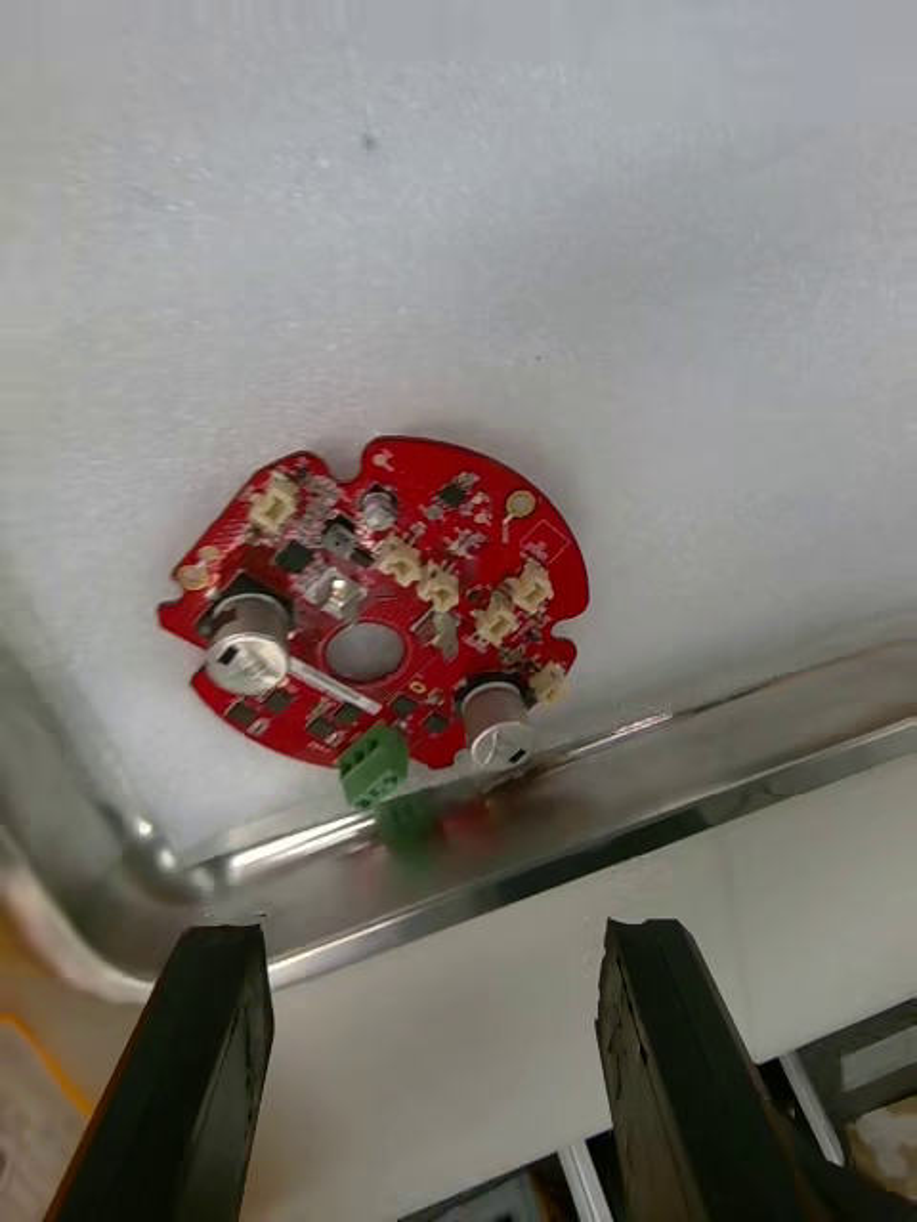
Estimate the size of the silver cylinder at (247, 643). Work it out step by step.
Actual span ≈ 2.0 cm
Edge pixels: (247, 594), (247, 694)
Apparent span = 694 − 594 = 100 px
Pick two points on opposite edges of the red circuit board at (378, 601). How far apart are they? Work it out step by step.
Actual span ≈ 9.1 cm
Edge pixels: (178, 598), (587, 605)
Apparent span = √((587 − 178)² + (605 − 598)²) = 409 px
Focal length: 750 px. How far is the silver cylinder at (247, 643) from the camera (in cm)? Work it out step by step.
Depth = focal length × actual span ÷ apparent span = 750 × 2.0 ÷ 100 = 15.0 cm
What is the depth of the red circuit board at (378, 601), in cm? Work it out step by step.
Depth = focal length × actual span ÷ apparent span = 750 × 9.1 ÷ 409 = 16.7 cm
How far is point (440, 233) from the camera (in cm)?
14.8
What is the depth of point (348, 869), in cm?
19.5
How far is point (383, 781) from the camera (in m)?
0.183
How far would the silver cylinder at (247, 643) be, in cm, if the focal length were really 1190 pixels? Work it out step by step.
Depth = focal length × actual span ÷ apparent span = 1190 × 2.0 ÷ 100 = 23.8 cm
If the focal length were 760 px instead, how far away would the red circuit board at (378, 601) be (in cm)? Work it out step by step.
Depth = focal length × actual span ÷ apparent span = 760 × 9.1 ÷ 409 = 16.9 cm
